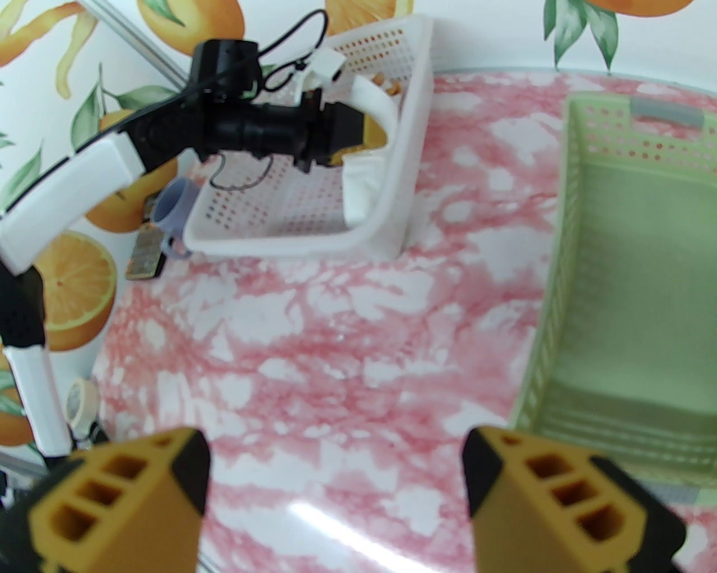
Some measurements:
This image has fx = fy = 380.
> Looking down from my wrist, is the napkin seen at (362, 184) off to my left?
A) No
B) Yes
A) No
> Can you tell how far the napkin seen at (362, 184) is from the camera?
A) 379 millimetres
B) 240 millimetres
C) 152 millimetres
A) 379 millimetres
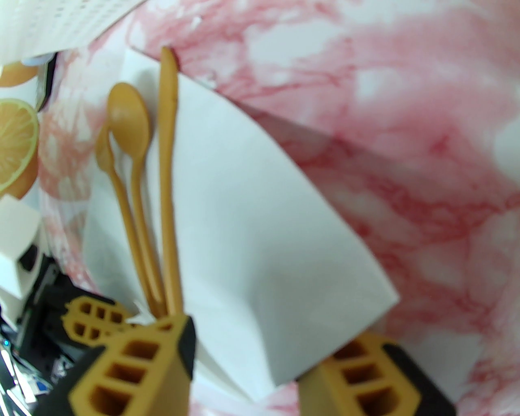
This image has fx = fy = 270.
> Looking down from my wrist, is the utensils seen at (168, 171) off to my left?
A) Yes
B) No
A) Yes
> Can you tell how far the utensils seen at (168, 171) is from the camera?
A) 192 millimetres
B) 125 millimetres
B) 125 millimetres
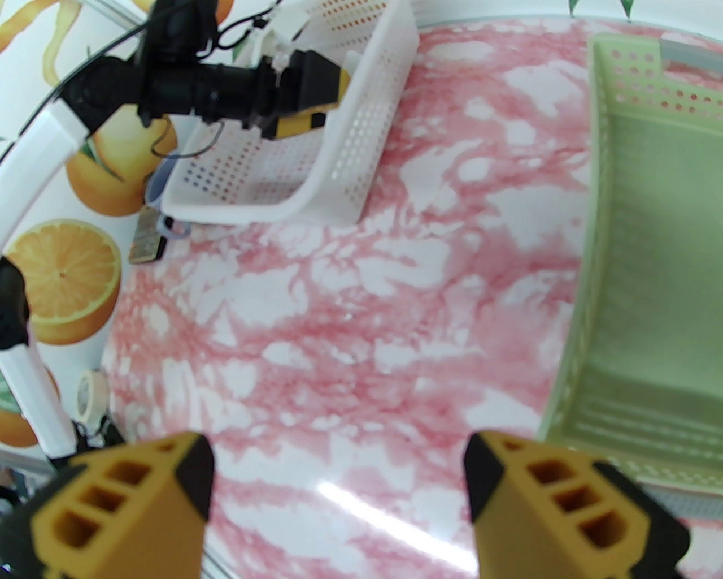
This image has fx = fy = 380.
> Looking down from my wrist, is the green basket seen at (649, 282) off to my left?
A) No
B) Yes
A) No
> Can you tell how far the green basket seen at (649, 282) is from the camera?
A) 374 millimetres
B) 187 millimetres
C) 746 millimetres
B) 187 millimetres
